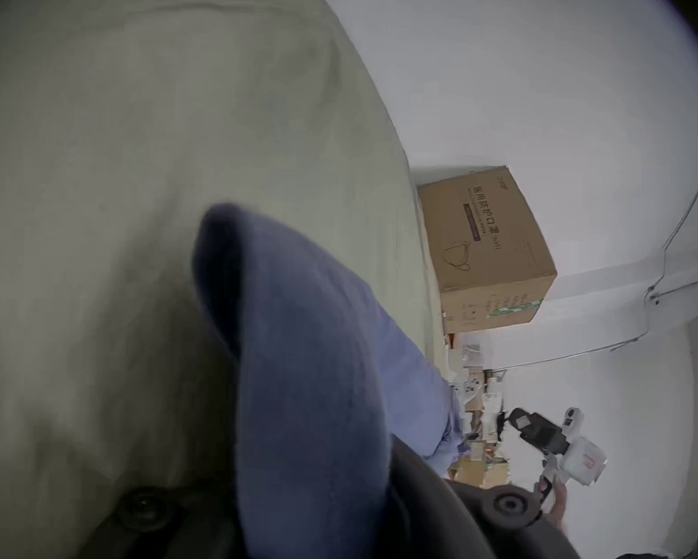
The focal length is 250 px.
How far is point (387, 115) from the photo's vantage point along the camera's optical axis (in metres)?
0.79

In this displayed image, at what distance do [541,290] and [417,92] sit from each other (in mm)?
904

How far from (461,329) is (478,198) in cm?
65.9

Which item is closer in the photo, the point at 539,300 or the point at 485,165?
the point at 539,300

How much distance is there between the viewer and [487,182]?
41.72 inches

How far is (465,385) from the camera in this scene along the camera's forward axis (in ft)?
2.92

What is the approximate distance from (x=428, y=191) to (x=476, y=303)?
580mm

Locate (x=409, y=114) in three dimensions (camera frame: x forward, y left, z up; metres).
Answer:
(0.872, -0.253, 0.656)

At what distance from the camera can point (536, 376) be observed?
7.753 feet

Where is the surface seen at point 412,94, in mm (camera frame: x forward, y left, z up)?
(791, -253, 699)

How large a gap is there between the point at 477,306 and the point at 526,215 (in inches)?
17.75

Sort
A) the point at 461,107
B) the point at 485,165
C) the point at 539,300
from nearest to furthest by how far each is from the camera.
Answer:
1. the point at 461,107
2. the point at 539,300
3. the point at 485,165

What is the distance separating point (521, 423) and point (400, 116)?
41.17 inches

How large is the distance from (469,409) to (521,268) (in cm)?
124.2

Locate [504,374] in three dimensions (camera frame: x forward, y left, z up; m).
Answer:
(2.550, -1.878, -1.082)

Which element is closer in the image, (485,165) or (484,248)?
(484,248)

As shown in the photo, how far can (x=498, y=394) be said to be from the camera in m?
2.09

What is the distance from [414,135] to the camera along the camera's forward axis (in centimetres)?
95.9

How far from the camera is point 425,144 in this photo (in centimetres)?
99.4

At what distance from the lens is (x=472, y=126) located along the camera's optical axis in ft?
2.91

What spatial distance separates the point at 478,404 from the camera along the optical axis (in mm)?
1585

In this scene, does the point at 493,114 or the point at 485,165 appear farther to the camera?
the point at 485,165

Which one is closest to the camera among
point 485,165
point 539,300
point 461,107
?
point 461,107
